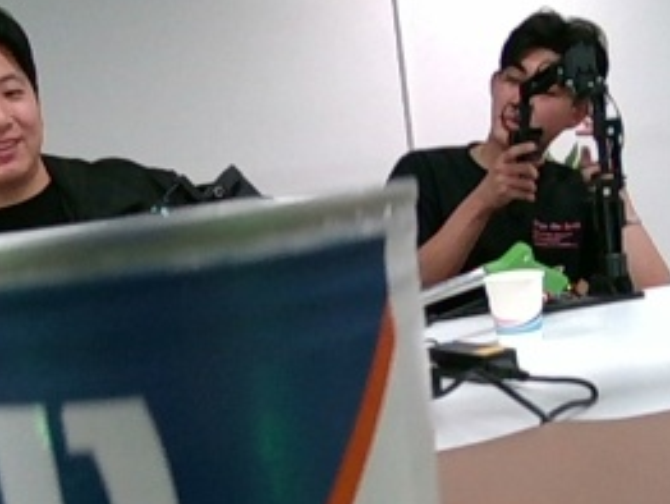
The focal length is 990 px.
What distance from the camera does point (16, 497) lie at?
0.357 feet

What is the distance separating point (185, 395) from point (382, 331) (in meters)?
0.03

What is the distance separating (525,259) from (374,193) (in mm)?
1173

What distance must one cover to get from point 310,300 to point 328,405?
13 millimetres

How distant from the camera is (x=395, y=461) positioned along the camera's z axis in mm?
123

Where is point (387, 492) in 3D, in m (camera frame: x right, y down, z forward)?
(0.007, 0.030, 0.121)

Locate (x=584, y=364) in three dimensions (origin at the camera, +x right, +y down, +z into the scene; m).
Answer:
(0.251, 0.115, 1.009)

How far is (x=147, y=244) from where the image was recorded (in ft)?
0.35

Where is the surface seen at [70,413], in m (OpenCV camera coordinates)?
(-0.029, 0.018, 0.106)

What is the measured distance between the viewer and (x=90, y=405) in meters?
0.11

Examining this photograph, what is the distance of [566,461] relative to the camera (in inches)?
27.06

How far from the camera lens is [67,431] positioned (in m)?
0.11

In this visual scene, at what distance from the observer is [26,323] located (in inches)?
4.18

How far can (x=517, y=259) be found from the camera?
1.28m

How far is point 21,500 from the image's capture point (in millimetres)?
109
